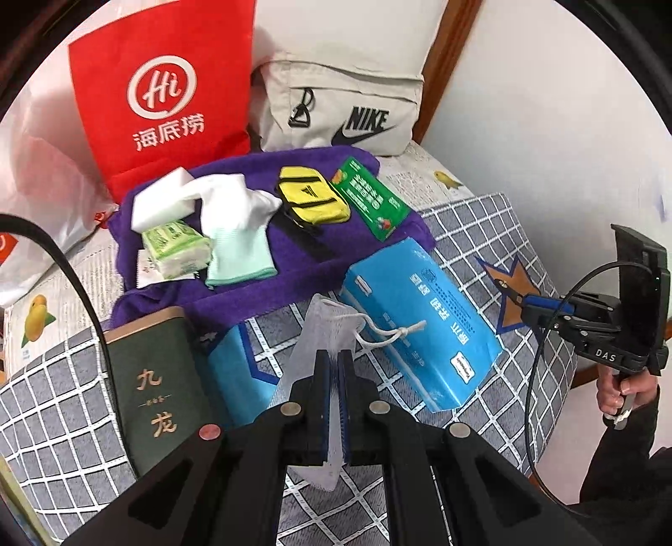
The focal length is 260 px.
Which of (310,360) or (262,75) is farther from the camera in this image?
(262,75)

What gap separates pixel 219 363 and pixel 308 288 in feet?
0.359

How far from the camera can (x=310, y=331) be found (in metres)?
0.138

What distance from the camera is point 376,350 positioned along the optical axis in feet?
0.818

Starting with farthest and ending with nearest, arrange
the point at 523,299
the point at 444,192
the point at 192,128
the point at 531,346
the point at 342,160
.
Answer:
the point at 444,192 → the point at 342,160 → the point at 531,346 → the point at 192,128 → the point at 523,299

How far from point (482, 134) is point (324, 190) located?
49.4cm

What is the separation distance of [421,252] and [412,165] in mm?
311

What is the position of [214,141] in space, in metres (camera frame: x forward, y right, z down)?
(0.280, -0.158, -0.204)

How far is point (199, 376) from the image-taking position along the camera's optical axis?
0.149 meters

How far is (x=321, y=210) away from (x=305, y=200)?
27 millimetres

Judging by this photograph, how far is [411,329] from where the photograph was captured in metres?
0.200

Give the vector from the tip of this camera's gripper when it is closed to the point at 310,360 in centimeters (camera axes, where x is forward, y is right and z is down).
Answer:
(0.2, -1.1, 0.2)

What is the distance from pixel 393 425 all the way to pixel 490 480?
0.117 ft

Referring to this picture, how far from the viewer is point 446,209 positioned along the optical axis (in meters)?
0.366

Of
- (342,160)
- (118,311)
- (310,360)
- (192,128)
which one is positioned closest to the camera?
(310,360)

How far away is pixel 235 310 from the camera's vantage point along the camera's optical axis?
21.5 centimetres

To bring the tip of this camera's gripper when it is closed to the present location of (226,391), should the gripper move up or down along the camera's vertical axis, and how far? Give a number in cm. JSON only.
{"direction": "down", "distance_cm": 5.1}

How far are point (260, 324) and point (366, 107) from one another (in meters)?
0.364

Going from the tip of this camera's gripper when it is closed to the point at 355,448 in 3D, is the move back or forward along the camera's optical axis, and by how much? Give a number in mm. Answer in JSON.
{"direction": "back", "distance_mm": 66}

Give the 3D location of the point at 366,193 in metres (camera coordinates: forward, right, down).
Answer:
(0.312, 0.045, -0.125)

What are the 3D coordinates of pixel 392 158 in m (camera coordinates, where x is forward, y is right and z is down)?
(0.451, 0.119, -0.261)

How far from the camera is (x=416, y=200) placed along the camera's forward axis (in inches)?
15.36

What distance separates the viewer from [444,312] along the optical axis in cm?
21.4

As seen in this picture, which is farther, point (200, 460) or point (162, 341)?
point (162, 341)

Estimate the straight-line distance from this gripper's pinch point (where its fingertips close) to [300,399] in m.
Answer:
0.046

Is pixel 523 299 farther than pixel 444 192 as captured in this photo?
No

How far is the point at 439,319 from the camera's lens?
0.210m
